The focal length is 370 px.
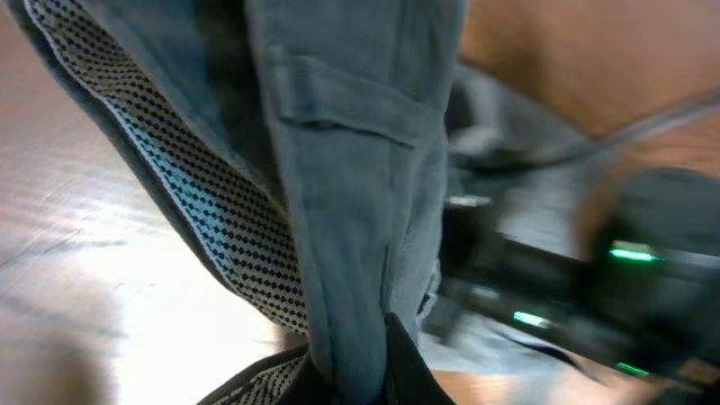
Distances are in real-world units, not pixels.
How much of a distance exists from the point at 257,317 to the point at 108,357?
103 millimetres

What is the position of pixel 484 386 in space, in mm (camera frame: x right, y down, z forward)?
(149, 226, 447)

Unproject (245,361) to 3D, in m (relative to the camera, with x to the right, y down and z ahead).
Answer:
(-0.097, 0.131, 0.301)

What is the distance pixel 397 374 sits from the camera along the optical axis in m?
0.065

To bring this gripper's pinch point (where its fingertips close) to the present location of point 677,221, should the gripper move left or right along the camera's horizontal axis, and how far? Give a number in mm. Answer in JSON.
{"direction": "right", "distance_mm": 135}

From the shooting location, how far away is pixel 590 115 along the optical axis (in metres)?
0.391

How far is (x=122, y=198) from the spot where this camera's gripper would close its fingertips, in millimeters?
207

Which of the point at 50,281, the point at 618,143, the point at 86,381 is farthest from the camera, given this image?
the point at 618,143

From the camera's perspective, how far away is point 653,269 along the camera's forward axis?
0.159 metres

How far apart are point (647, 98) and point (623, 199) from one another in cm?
35.9

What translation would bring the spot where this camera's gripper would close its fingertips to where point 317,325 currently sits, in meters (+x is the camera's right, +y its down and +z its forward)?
(-0.009, -0.007, -0.017)

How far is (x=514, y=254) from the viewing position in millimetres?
227

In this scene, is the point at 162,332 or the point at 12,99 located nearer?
the point at 12,99

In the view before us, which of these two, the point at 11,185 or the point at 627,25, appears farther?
the point at 627,25

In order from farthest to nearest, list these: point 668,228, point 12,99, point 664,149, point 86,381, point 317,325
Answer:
point 664,149 > point 86,381 > point 12,99 > point 668,228 > point 317,325

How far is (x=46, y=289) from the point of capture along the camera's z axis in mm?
227

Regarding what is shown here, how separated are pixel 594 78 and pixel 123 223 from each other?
446 millimetres

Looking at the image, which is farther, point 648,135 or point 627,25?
point 648,135

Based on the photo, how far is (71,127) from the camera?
0.209 m

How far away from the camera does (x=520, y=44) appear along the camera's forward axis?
1.068ft

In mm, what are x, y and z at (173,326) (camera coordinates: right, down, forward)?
(-139, 91, 267)

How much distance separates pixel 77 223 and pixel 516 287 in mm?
273

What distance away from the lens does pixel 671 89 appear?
1.432 ft

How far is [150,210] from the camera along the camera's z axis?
0.239 m

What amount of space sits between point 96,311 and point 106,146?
112 millimetres

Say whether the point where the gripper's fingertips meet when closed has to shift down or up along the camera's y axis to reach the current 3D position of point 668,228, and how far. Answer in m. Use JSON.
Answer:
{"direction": "up", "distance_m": 0.023}
